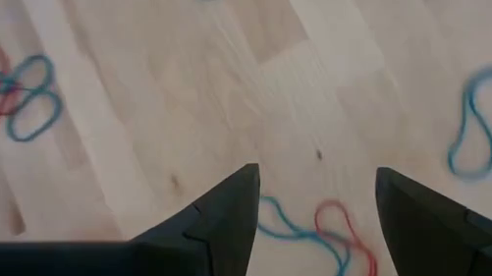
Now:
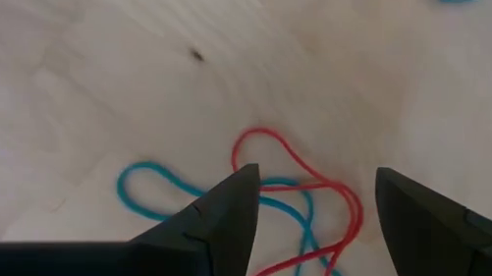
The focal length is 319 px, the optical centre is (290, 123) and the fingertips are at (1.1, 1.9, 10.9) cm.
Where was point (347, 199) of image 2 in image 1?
[370, 260]
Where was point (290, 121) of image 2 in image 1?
[353, 202]
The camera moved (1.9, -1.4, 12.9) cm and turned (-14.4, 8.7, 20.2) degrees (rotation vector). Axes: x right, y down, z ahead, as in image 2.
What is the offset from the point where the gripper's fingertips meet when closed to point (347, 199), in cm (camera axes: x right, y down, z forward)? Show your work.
In image 1: (370, 260)
Lens distortion: small
Without the rotation = (370, 260) rotated by (14.4, -8.7, -20.2) degrees = (342, 147)
Shift in y = 147 - 199 = -52 px
Pixels from centre = 147 - 123 = 24 px
Depth = (focal length × move down - pixels from centre × move ahead) / shift = (319 × (-1.4) - 24 × 12.9) / (-52) = (-446.6 - 309.6) / (-52) = -756.2 / (-52) = 14.5 cm
Right of the camera = (x - centre x) × depth / focal length = (347 - 290) × 14.5 / 319 = 2.6 cm
Down from the camera = (y - centre y) × depth / focal length = (199 - 123) × 14.5 / 319 = 3.5 cm
Offset = (right, down, depth) - fingertips = (2.6, 3.5, 14.5) - (1.1, 1.9, 10.9) = (1.5, 1.6, 3.6) cm
Between the fingers? no
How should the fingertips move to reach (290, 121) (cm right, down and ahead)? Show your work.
In image 1: (353, 202)
Lens distortion: small
Without the rotation = (353, 202) rotated by (14.4, -8.7, -20.2) degrees = (312, 104)
Shift in x = 312 - 290 = 22 px
Pixels from centre = 312 - 290 = 22 px
Depth = (focal length × move right - pixels from centre × move ahead) / shift = (319 × 1.9 - 22 × 12.9) / 22 = (606.1 - 283.8) / 22 = 322.3 / 22 = 14.7 cm
Right of the camera = (x - centre x) × depth / focal length = (290 - 290) × 14.7 / 319 = 0.0 cm
Down from the camera = (y - centre y) × depth / focal length = (121 - 123) × 14.7 / 319 = -0.1 cm
Offset = (right, down, depth) - fingertips = (0.0, -0.1, 14.7) - (1.1, 1.9, 10.9) = (-1.1, -2.0, 3.8) cm
Between the fingers? no
